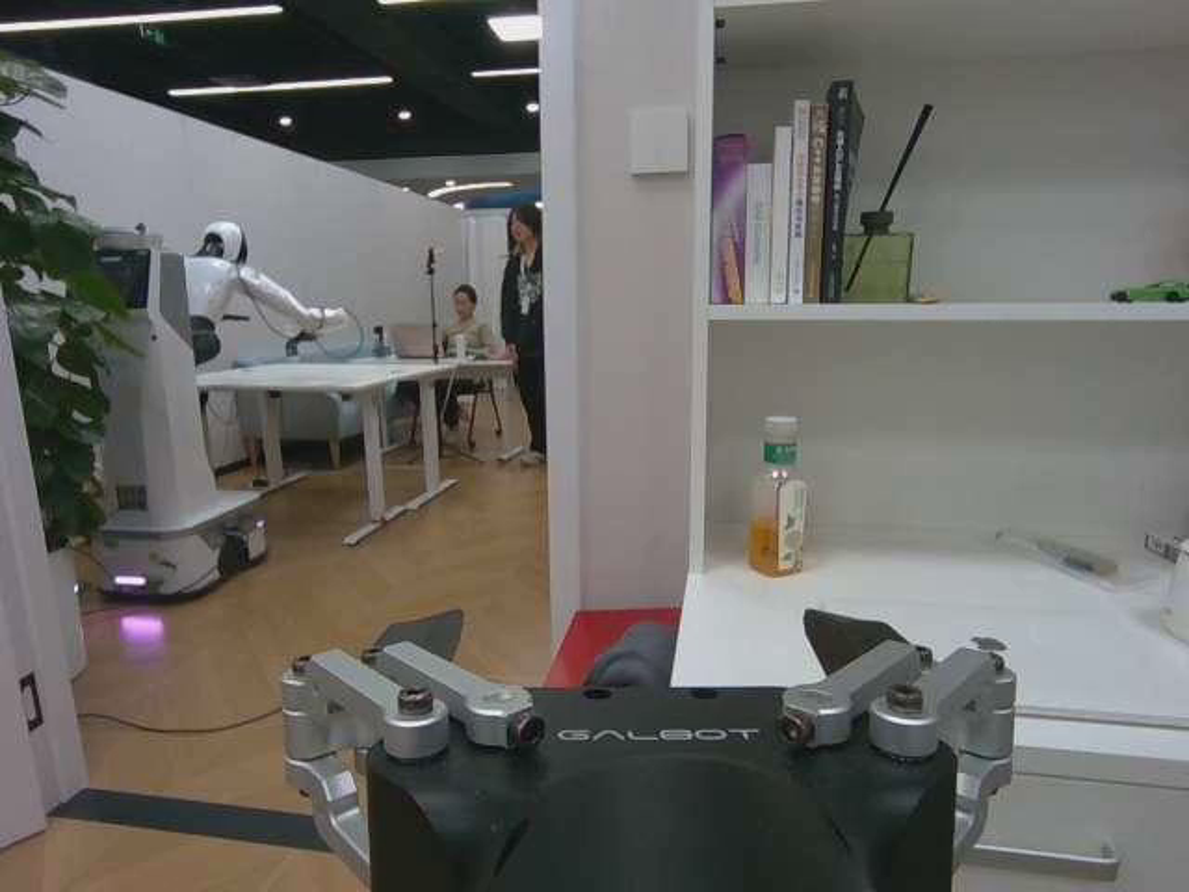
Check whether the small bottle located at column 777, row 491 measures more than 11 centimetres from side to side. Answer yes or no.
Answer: No
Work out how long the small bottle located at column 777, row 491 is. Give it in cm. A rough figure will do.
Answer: 20 centimetres
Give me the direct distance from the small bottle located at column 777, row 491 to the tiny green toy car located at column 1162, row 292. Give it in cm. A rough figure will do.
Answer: 48 centimetres
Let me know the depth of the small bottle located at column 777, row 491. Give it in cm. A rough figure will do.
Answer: 91 centimetres
